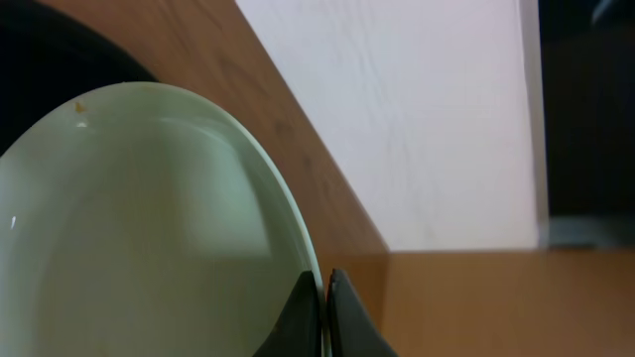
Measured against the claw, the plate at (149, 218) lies left.
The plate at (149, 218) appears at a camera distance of 0.14 m.
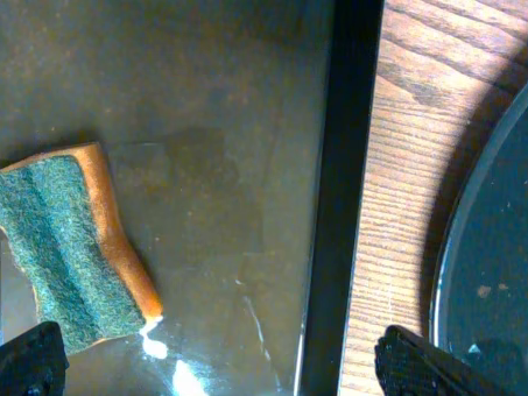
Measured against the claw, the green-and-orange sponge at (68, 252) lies left.
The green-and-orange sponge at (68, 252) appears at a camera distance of 0.17 m.
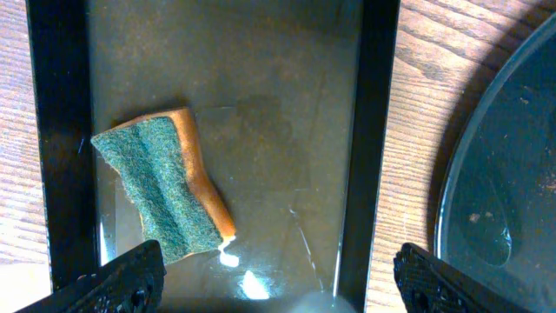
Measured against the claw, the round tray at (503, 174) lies right.
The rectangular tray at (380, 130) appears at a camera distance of 0.17 m.
